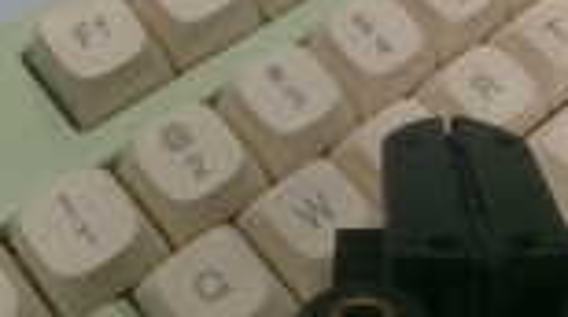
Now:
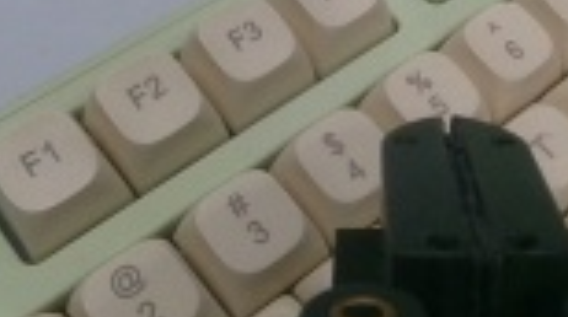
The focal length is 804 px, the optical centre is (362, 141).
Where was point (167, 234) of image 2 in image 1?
[211, 101]
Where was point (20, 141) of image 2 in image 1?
[72, 16]
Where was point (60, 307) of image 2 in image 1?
[112, 166]
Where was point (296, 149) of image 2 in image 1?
[328, 28]
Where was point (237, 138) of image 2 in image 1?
[271, 24]
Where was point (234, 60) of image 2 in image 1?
out of view
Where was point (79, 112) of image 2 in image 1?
out of view
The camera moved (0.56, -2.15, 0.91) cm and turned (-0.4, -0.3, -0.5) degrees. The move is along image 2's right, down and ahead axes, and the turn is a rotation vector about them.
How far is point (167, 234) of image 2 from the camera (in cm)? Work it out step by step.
In image 1: (211, 101)
Lens distortion: small
With the camera's turn undone = (211, 101) rotated by (0.4, 0.3, 0.5) degrees = (216, 94)
Disparity in y = 94 - 234 = -140 px
Pixels from centre = 94 - 141 = -47 px
Depth = (focal length · move down - pixels from centre · move ahead) / disparity = (804 · (-2.15) - (-47) · 0.91) / (-140) = (-1728.6 - (-42.77)) / (-140) = -1685.83 / (-140) = 12.0 cm
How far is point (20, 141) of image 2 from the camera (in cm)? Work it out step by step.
In image 1: (72, 16)
Lens distortion: small
With the camera's turn undone = (72, 16) rotated by (0.4, 0.3, 0.5) degrees = (78, 8)
Disparity in y = 8 - 141 = -133 px
Pixels from centre = 8 - 141 = -133 px
Depth = (focal length · move down - pixels from centre · move ahead) / disparity = (804 · (-2.15) - (-133) · 0.91) / (-133) = (-1728.6 - (-121.03)) / (-133) = -1607.57 / (-133) = 12.1 cm
